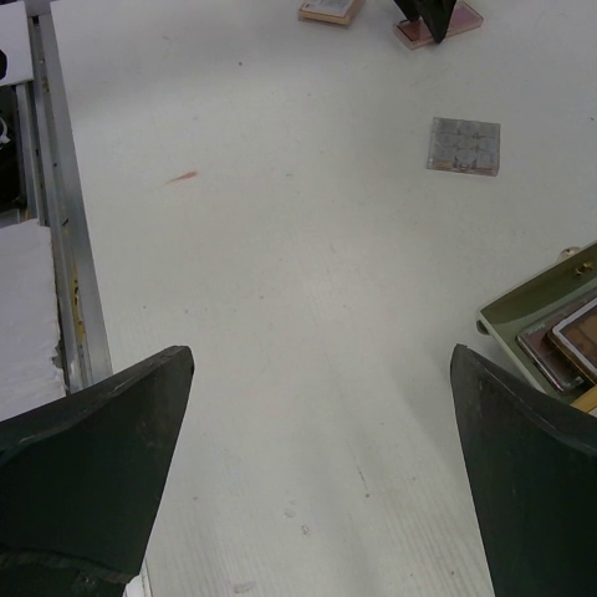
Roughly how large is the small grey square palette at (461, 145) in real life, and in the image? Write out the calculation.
Physical span ≈ 6.9 cm
Edges: (430, 142), (498, 150)
Span in the image = √((498 - 430)² + (150 - 142)²) = 68 px
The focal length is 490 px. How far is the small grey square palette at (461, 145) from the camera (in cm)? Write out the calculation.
Depth = focal length · physical span / span in the image = 490 · 6.9 / 68 = 49.7 cm
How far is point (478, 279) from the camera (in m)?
0.42
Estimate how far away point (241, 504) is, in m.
0.34
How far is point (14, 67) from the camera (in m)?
0.60
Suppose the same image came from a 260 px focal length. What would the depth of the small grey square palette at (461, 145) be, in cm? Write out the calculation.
Depth = focal length · physical span / span in the image = 260 · 6.9 / 68 = 26.4 cm
